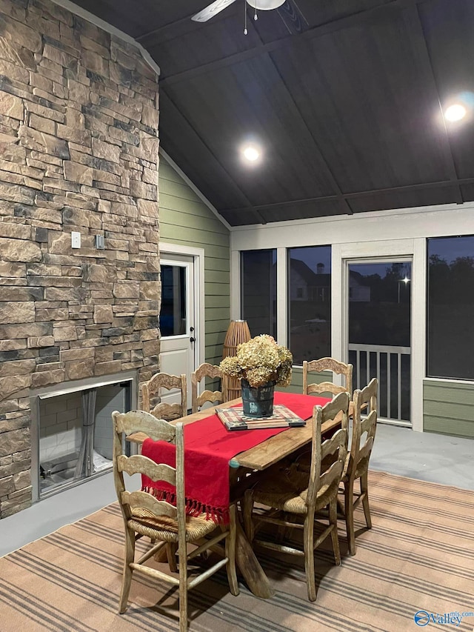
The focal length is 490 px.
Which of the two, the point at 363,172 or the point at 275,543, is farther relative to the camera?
the point at 363,172

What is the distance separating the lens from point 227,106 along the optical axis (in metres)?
4.72

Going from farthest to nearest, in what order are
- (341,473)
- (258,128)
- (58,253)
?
(258,128) > (58,253) > (341,473)

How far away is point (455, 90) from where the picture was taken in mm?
3938

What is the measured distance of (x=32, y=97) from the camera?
3426 mm

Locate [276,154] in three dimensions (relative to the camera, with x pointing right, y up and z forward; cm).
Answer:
(42, 171, 512)

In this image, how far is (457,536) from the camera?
304cm

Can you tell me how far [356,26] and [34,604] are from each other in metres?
4.30

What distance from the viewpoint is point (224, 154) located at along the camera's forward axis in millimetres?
5316

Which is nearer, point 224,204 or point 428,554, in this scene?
point 428,554

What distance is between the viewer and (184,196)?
18.6ft

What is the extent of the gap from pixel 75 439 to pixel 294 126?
3512mm

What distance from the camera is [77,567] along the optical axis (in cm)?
271

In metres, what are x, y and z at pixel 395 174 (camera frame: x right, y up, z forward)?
(1.60, 1.43, 4.89)

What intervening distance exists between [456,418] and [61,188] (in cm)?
438

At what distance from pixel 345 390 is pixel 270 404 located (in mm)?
866

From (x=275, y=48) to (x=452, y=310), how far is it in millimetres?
3097

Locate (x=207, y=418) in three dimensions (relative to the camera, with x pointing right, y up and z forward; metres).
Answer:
(-0.19, -0.65, 3.09)

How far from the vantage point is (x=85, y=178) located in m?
3.81

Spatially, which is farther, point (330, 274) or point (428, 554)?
point (330, 274)

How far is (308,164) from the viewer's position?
5.09 meters

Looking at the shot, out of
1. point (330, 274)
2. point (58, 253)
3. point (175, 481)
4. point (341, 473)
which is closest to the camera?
point (175, 481)

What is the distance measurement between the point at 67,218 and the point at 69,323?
0.80 metres
